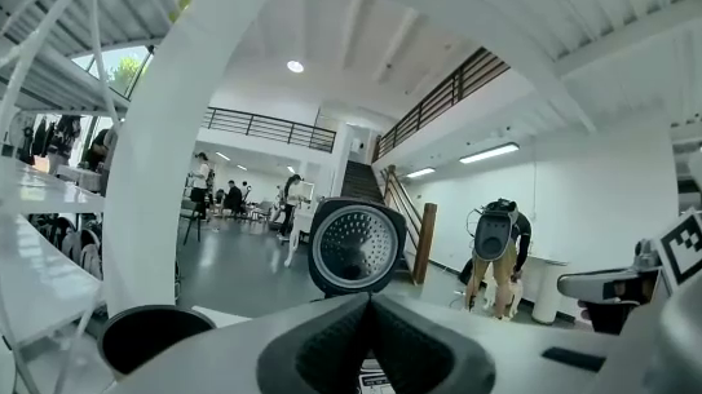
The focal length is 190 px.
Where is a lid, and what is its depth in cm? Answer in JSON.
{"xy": [354, 247], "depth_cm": 51.4}
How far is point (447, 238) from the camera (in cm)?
398.0
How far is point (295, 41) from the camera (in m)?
4.441
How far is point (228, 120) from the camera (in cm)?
503.5
